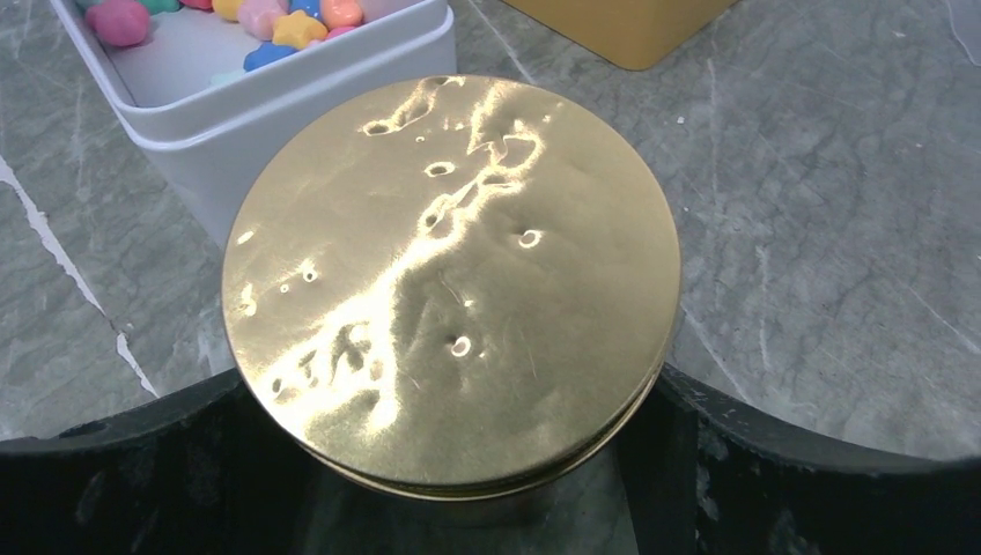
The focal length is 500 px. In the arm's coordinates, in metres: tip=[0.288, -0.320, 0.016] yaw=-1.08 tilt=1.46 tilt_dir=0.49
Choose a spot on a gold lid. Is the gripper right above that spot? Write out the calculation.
Gold lid: at (451, 272)
Where the gripper would land: (468, 339)
Offset right in the image ≈ -0.001 m
Offset up in the image ≈ -0.019 m (as if seen from straight overhead; perspective puts the point's pixel above the landing spot)
Image right, in the arm's axes = (cos(yaw), sin(yaw)) = (cos(-1.08), sin(-1.08)) = (0.471, -0.882)
Image up, in the arm's axes = (-sin(yaw), cos(yaw)) = (0.882, 0.471)
Move = offset right · image right + offset up · image up = -0.001 · (0.471, -0.882) + (-0.019) · (0.882, 0.471) = (-0.017, -0.008) m
Goal = tip + move = (0.288, -0.320) + (-0.017, -0.008) = (0.271, -0.328) m
Distance to move = √((-0.017)² + (-0.008)²) = 0.019 m
Lined up (within 0.02 m)? 0.019 < 0.02, so yes
